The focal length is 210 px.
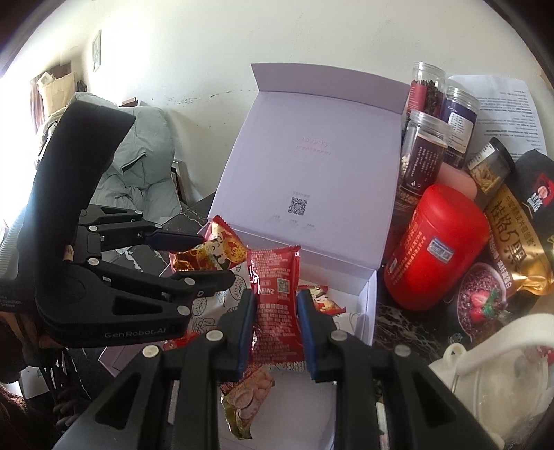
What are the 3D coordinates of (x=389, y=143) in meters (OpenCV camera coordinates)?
(0.148, -0.125, 0.229)

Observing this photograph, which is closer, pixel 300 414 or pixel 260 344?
pixel 260 344

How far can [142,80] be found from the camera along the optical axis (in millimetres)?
639

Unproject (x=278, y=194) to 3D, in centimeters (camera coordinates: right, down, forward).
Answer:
(0.4, -5.4, 25.5)

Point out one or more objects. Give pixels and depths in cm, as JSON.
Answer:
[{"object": "red canister", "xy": [436, 245], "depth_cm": 17.6}, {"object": "red Heinz ketchup sachet", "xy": [275, 297], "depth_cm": 12.1}, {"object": "nut snack packet", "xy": [245, 397], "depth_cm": 13.1}, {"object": "open lilac gift box", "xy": [321, 166], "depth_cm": 24.6}]

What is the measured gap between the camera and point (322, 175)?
24.5 cm

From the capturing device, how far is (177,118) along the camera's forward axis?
0.658m

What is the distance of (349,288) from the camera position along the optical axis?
0.256 metres

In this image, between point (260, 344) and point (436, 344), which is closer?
point (260, 344)

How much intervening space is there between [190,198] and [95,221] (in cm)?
84.5

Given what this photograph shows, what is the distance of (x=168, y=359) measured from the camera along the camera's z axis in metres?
0.066

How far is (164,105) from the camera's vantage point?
655 mm

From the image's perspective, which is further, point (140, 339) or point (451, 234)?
point (451, 234)

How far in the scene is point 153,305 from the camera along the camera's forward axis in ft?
0.297

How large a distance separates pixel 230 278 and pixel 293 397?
138 millimetres

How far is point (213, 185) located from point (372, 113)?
24.93 inches

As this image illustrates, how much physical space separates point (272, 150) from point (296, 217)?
97 millimetres

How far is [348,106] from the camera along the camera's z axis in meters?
0.247
